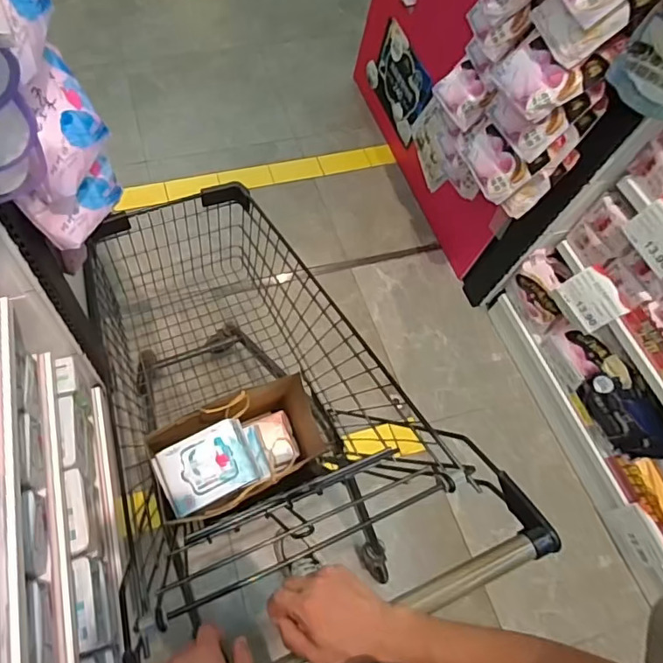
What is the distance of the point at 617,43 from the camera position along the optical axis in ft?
3.12

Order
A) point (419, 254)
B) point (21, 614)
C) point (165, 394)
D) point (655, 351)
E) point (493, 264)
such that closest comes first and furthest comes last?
1. point (21, 614)
2. point (165, 394)
3. point (655, 351)
4. point (493, 264)
5. point (419, 254)

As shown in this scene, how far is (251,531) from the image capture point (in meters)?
1.30

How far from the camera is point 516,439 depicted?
155.2cm

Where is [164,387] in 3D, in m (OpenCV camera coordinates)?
(-0.349, 0.112, 1.026)

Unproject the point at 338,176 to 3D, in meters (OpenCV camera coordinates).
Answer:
(0.015, -0.561, 1.802)

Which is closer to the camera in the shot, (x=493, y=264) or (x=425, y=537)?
(x=425, y=537)

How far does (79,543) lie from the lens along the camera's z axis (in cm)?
94.5

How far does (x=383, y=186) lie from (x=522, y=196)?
2.141 ft

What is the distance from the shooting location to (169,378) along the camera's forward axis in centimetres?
103.5

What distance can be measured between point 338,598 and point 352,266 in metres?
1.26

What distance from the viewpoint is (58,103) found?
25.84 inches

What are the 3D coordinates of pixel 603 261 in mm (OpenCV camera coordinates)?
(639, -174, 1307)

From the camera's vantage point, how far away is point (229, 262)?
1.12 meters

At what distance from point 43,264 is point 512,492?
2.606 ft

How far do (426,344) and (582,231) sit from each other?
0.52 metres

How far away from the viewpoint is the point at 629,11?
90.0 centimetres

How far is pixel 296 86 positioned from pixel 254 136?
1.179ft

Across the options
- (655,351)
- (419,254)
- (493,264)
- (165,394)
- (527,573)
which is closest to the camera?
(165,394)

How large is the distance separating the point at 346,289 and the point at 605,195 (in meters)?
0.72

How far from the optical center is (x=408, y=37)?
1630 mm

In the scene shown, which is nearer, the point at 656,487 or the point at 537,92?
the point at 537,92

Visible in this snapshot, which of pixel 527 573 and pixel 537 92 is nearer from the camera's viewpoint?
pixel 537 92
